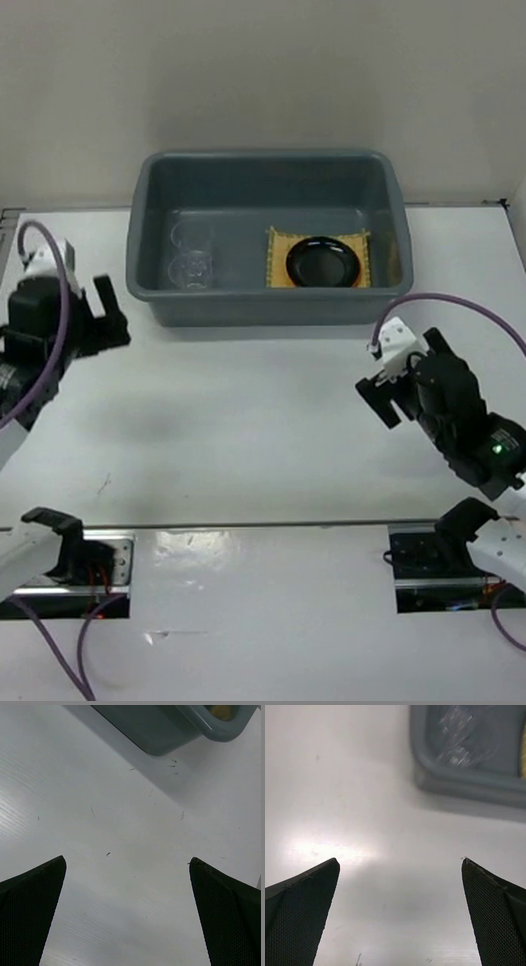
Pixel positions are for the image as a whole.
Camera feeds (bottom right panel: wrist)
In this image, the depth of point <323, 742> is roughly 38.3 cm.
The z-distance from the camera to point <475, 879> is 11.4 cm.
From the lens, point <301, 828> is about 36.0 cm away.
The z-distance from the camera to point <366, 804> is 37.8 cm.
